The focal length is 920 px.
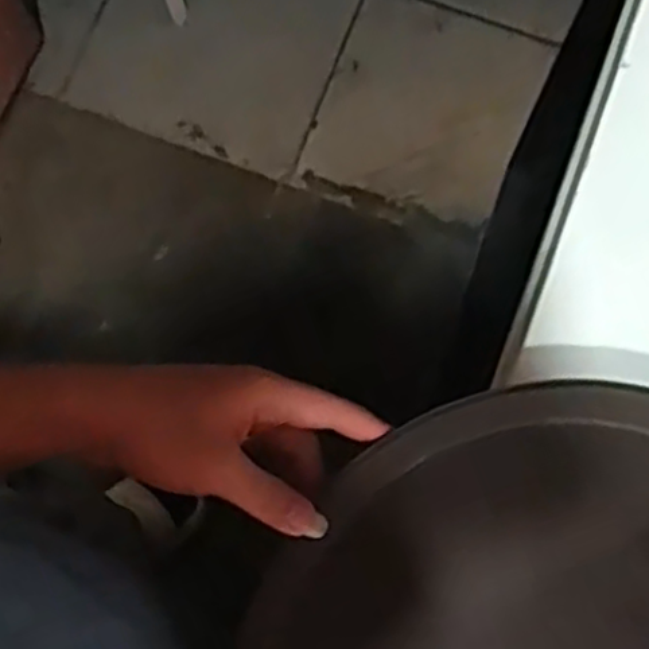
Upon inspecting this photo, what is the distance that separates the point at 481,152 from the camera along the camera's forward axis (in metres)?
1.541

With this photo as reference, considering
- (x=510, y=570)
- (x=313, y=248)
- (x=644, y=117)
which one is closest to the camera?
(x=510, y=570)

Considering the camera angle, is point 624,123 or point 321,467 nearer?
point 321,467

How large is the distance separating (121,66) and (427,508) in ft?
4.458

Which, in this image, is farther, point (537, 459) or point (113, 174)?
point (113, 174)

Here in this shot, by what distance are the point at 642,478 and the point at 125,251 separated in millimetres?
1168

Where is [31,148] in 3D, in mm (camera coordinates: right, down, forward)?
(-482, -283, 1572)

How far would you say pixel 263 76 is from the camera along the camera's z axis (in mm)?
1645

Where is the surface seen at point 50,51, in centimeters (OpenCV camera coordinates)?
(-46.0, -45.0, 162.9)

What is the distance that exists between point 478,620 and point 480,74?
128.4cm

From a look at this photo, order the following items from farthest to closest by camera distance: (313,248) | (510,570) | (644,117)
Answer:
(313,248), (644,117), (510,570)

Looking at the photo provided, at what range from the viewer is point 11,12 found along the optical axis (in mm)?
1523

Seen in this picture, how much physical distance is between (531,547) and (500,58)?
4.153 ft

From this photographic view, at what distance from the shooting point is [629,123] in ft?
1.759

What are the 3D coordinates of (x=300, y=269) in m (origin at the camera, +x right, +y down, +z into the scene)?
(-0.037, -0.082, 1.474)

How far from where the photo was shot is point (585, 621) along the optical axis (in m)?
0.441

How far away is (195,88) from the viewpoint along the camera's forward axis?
1.643m

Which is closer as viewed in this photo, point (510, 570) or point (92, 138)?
point (510, 570)

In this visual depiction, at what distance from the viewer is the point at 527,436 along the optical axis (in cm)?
47.0

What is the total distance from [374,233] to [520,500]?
108.6cm

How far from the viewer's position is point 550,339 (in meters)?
0.498

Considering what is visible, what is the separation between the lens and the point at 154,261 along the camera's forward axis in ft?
4.939

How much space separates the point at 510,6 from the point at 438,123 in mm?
495
